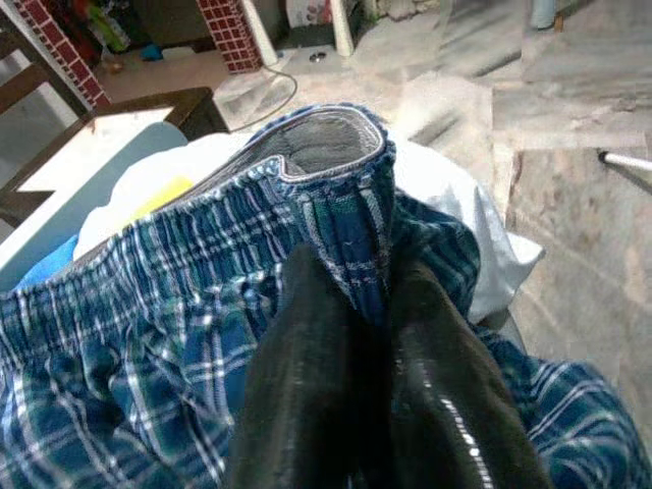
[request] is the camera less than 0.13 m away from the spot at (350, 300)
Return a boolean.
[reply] True
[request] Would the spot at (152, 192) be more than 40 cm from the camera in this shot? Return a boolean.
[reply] False
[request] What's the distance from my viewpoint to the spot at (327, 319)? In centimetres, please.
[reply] Approx. 6.1 cm.
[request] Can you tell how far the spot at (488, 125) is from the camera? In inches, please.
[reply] Approx. 49.0 in.
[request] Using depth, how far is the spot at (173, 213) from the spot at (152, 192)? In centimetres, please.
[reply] Approx. 15.0 cm.
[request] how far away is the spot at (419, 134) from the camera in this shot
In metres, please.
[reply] Approx. 1.296 m.
